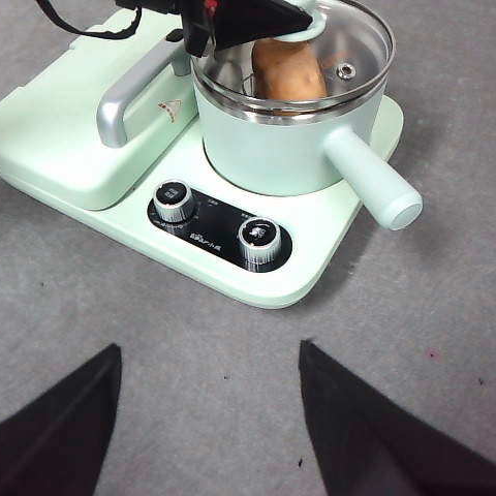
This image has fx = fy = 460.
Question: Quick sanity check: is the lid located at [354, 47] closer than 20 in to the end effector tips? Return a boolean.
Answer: true

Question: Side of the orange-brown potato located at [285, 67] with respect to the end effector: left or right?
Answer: right

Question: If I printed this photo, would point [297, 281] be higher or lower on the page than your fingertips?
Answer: higher

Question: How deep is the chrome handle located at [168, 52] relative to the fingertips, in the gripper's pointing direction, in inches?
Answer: approx. 13.6 in

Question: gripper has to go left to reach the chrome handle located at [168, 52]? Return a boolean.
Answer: true

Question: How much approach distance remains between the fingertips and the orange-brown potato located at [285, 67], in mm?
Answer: approx. 284 mm

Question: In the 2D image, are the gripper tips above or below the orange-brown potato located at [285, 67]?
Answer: below

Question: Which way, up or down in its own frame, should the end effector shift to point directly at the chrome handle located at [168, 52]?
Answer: up

